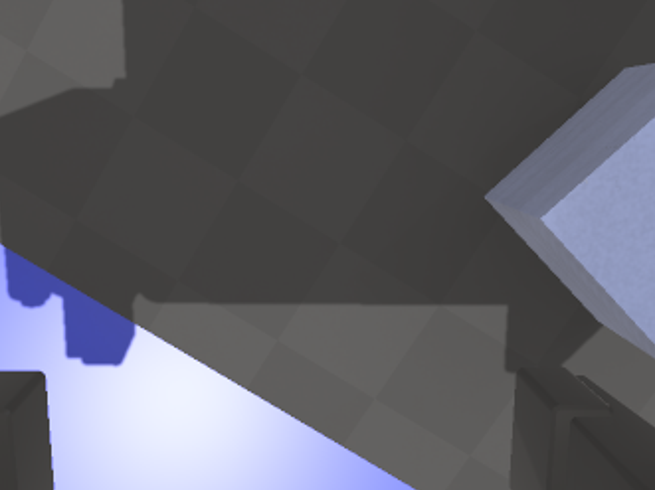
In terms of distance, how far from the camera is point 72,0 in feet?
0.430

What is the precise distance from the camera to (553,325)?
5.67 inches

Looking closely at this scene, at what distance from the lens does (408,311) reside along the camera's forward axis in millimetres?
142

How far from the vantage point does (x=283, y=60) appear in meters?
0.134

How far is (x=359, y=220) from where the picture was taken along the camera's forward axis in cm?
13.9

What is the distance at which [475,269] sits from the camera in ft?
0.465
